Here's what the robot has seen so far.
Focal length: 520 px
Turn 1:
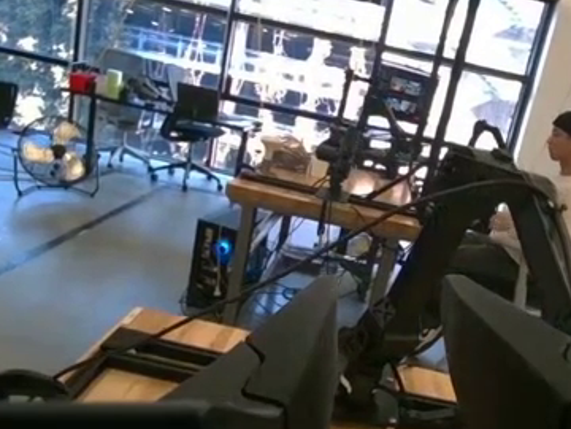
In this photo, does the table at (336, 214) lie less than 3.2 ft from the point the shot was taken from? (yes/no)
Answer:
no
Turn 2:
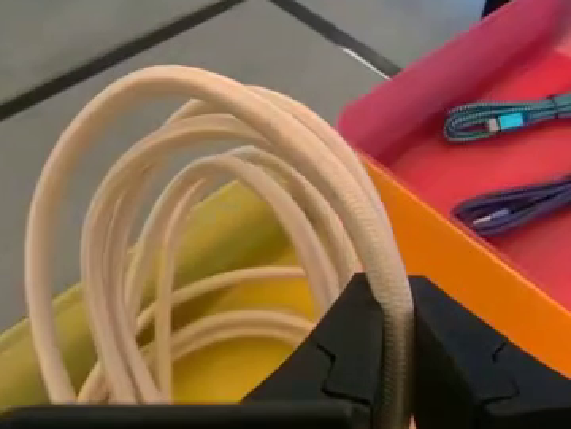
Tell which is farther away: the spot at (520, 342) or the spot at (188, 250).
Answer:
the spot at (188, 250)
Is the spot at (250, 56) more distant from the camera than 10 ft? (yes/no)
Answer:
no
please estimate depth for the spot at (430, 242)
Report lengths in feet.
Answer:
0.7 ft
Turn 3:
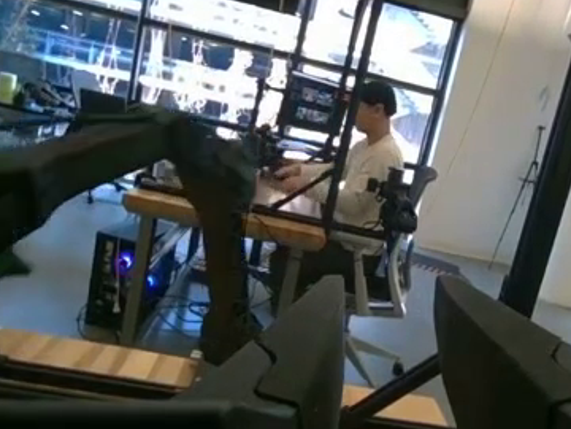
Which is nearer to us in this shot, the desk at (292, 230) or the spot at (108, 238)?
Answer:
the desk at (292, 230)
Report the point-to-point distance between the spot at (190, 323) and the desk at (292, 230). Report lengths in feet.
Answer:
3.1 ft
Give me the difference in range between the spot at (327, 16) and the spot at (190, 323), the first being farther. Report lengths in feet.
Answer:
6.1 ft
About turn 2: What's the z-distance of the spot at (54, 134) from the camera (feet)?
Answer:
5.3 ft
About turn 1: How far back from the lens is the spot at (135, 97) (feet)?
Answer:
14.0 ft
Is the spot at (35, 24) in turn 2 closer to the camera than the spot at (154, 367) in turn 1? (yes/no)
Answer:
no
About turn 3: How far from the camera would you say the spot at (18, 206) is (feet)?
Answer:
1.3 ft
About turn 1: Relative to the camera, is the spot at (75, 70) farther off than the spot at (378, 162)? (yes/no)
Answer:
yes
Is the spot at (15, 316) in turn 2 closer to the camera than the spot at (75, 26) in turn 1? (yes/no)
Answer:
yes
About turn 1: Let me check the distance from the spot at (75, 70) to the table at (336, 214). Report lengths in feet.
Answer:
10.9 ft
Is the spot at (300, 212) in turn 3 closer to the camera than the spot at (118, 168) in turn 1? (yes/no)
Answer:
yes
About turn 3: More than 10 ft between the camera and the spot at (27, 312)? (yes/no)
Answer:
no
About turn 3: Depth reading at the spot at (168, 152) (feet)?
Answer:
1.7 ft
